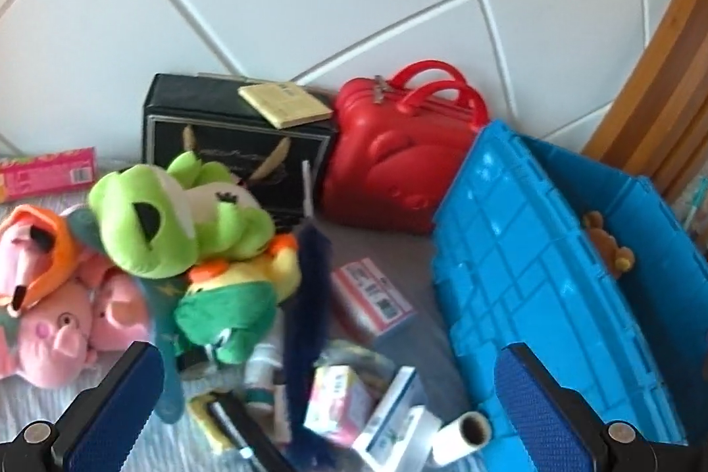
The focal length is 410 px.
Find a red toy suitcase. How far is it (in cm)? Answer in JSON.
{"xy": [397, 166], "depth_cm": 60.0}
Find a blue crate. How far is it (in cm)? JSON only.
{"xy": [542, 304], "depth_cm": 36.7}
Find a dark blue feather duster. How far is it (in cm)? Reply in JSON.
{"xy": [305, 323], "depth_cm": 50.4}
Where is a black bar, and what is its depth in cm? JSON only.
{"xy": [256, 449], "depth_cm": 38.0}
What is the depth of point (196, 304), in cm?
40.3
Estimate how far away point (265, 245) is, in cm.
46.4
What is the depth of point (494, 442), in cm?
41.5
